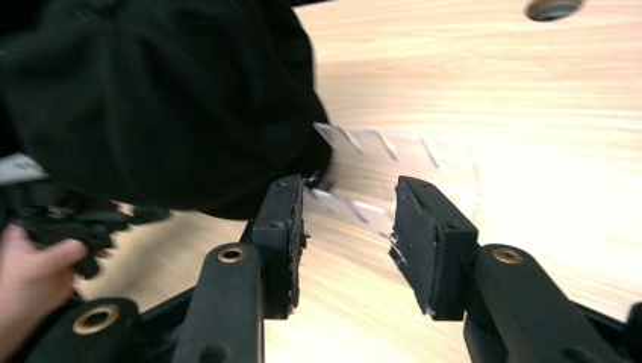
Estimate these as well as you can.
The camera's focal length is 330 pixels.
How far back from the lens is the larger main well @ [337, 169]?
larger main well not visible
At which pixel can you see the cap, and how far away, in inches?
[159, 99], 8.2 inches
